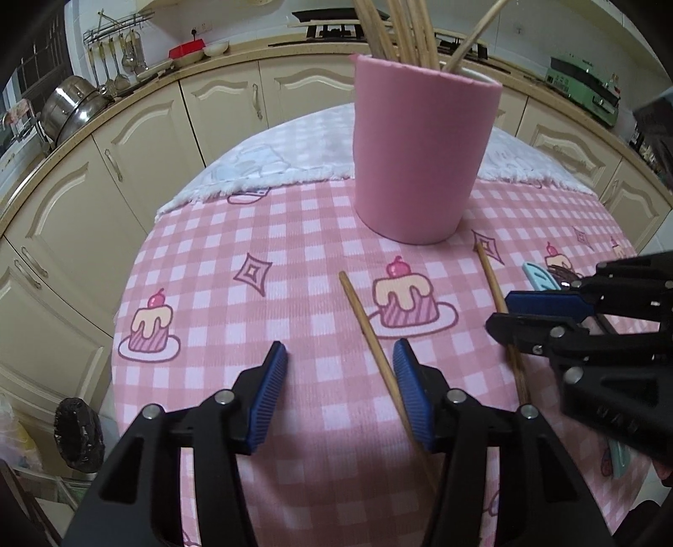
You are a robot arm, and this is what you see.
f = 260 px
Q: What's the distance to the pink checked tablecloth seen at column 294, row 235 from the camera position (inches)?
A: 6.7 in
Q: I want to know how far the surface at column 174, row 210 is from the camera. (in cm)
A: 19.4 cm
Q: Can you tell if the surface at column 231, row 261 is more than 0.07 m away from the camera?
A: yes
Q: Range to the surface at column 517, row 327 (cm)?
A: 10.7 cm
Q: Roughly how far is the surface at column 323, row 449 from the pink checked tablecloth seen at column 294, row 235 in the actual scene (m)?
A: 0.130 m
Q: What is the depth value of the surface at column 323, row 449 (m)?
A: 0.099 m
